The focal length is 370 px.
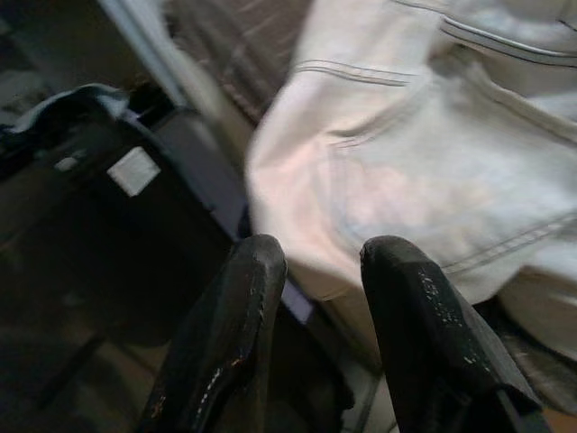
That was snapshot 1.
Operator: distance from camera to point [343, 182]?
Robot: 25.4 centimeters.
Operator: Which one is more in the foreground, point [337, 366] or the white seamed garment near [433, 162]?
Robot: The white seamed garment near [433, 162].
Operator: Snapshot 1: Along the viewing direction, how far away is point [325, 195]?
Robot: 25.3 centimeters.
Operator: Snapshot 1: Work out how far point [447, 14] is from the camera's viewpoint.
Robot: 25.6 centimeters.
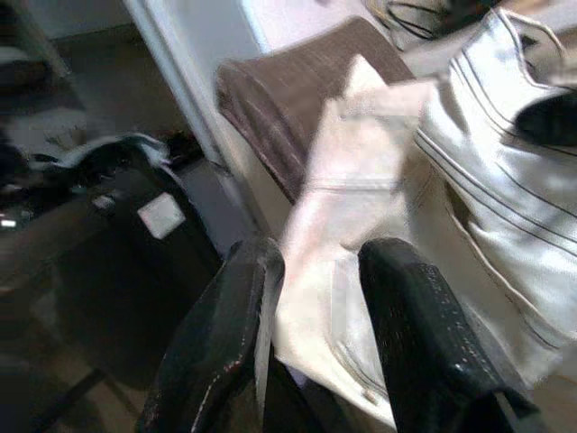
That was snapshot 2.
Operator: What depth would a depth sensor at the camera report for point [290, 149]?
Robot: 37.8 centimeters.
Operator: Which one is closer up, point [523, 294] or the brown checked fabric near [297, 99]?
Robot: Point [523, 294].
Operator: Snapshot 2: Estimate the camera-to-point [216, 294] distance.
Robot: 6.9 centimeters.
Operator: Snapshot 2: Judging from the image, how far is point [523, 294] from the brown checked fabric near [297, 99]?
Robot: 26.3 centimeters.
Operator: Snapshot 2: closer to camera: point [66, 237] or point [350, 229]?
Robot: Point [350, 229].
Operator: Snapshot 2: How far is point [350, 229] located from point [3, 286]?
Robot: 33.1 centimeters.
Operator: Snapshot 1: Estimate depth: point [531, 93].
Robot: 21.5 centimeters.
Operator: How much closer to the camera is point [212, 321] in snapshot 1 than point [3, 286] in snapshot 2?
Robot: 28.3 centimeters.
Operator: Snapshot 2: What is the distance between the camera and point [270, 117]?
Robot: 37.5 centimeters.
